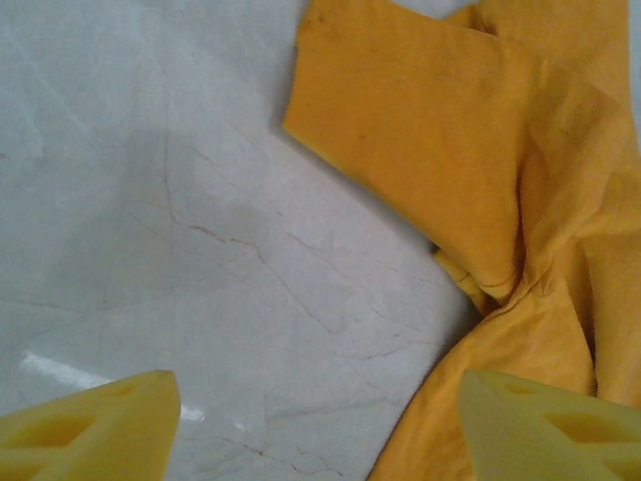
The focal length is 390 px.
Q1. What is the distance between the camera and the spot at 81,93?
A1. 13.6 cm

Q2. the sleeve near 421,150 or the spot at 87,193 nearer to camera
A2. The spot at 87,193

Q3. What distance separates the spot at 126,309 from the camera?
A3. 15.5 cm

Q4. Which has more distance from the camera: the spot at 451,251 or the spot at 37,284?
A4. The spot at 451,251

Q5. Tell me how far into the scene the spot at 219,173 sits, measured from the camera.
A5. 15.8 cm

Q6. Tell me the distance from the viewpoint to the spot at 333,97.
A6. 16.7 cm

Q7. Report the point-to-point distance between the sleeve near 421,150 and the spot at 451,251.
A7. 5.0 cm

